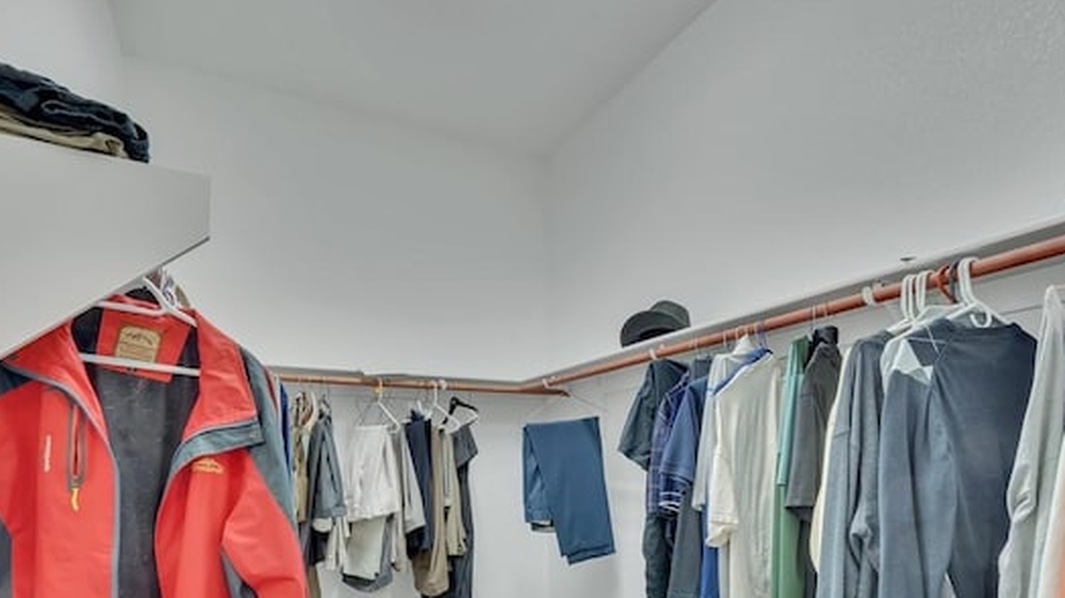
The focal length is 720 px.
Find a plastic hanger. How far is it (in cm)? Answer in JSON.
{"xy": [145, 312], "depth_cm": 113.2}
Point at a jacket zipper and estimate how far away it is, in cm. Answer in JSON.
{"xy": [114, 572], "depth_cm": 102.3}
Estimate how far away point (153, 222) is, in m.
0.970
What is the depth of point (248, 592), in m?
1.141
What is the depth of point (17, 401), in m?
1.002
